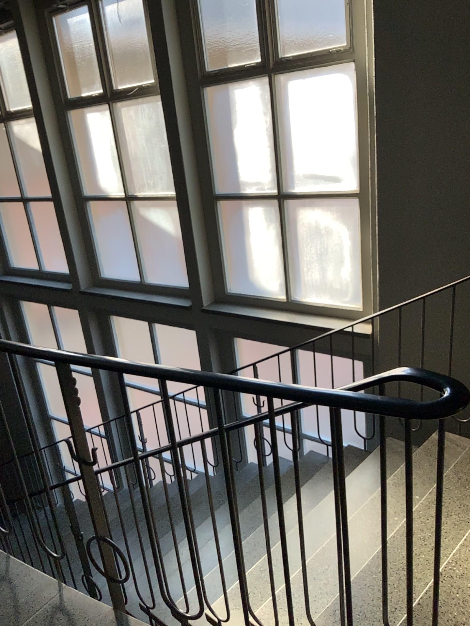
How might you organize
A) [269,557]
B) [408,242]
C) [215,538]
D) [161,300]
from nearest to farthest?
[269,557] < [215,538] < [408,242] < [161,300]

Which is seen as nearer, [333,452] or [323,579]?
[333,452]

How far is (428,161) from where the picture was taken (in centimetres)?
295

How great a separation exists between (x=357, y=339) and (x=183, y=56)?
2.45 metres

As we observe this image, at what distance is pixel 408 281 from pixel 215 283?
1731 mm

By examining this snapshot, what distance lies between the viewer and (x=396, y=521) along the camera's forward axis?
233cm

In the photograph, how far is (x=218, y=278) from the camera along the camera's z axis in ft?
14.6

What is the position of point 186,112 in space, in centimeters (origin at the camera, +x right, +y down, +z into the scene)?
(-38, -152, 402)

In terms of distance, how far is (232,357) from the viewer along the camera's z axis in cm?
464

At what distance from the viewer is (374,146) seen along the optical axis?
315 centimetres

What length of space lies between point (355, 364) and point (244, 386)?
270cm

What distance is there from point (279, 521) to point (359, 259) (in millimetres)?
2219

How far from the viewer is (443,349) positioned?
3256mm

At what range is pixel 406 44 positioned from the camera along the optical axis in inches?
111

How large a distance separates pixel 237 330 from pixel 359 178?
1593 millimetres

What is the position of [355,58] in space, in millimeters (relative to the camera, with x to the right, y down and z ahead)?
(719, -1528, 3182)

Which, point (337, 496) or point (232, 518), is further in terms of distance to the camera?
point (232, 518)

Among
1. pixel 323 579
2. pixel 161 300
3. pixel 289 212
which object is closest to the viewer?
pixel 323 579

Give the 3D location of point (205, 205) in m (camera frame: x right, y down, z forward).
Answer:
(-0.24, -0.85, 4.23)

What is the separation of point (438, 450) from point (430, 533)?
40.5 inches

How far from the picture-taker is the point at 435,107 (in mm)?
2832

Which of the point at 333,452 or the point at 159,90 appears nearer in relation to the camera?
the point at 333,452

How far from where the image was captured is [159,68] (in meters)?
4.00
